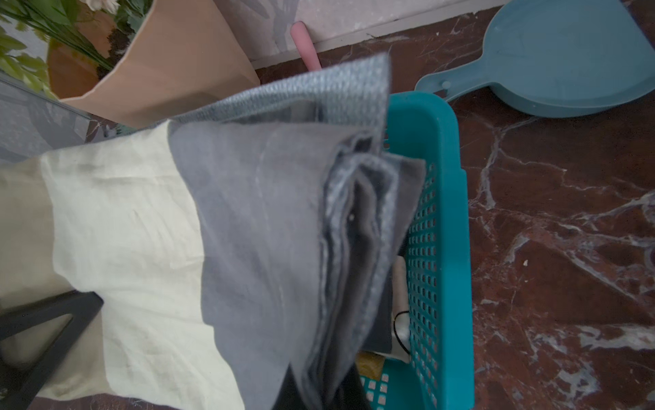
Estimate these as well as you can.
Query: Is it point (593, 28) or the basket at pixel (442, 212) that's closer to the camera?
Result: The basket at pixel (442, 212).
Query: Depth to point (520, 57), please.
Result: Roughly 243 millimetres.
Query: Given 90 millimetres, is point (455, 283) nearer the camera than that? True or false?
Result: False.
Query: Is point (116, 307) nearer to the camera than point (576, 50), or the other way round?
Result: Point (116, 307).
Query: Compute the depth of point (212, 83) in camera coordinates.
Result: Roughly 285 millimetres.
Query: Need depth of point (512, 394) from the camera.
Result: Roughly 211 millimetres.
